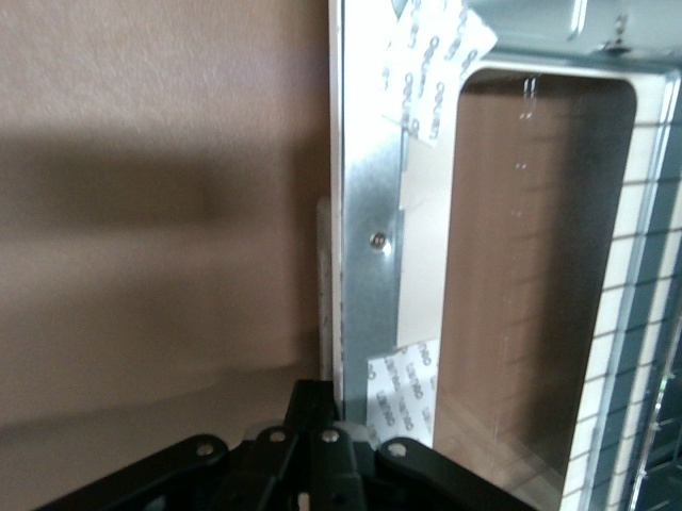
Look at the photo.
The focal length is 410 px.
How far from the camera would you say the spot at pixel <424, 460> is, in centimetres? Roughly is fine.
About 10 cm.
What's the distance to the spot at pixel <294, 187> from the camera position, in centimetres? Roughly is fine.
Close to 15 cm.
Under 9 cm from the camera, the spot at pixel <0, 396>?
No.
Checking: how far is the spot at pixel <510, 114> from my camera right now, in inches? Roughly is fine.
Depth: 7 in.
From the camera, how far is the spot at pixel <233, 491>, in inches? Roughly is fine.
Estimated at 3 in.
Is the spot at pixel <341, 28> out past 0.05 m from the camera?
Yes.
